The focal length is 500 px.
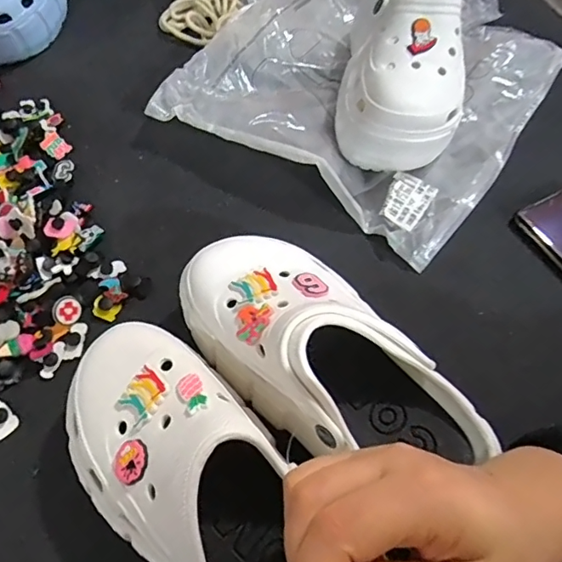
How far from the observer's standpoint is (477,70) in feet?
1.716

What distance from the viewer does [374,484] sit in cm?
20.4

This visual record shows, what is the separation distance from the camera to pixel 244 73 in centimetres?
51.5

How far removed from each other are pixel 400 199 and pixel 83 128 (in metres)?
0.334

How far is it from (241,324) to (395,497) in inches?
5.83

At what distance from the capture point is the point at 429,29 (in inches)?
16.89

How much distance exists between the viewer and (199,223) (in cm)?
46.1

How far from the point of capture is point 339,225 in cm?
46.6

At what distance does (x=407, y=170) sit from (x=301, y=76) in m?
0.167

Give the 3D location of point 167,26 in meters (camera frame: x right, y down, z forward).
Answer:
(-0.139, -0.312, 0.585)

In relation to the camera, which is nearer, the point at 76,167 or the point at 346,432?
the point at 346,432

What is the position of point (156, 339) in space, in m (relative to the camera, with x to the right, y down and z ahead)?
(-0.083, 0.038, 0.327)

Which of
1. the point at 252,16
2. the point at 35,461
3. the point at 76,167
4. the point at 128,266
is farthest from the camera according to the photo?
the point at 252,16

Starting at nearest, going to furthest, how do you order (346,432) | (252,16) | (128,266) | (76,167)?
(346,432), (128,266), (76,167), (252,16)

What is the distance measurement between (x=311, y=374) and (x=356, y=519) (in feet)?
0.319

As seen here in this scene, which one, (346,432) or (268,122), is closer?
(346,432)

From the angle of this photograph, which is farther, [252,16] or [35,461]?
[252,16]

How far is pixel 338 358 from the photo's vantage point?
334 millimetres

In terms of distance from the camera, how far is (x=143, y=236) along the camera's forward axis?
45.4 cm

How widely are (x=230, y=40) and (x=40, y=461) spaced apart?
1.462 ft

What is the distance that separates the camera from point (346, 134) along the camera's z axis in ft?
1.492

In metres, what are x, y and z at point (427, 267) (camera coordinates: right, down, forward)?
(0.124, -0.013, 0.438)

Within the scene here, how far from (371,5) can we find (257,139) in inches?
7.77
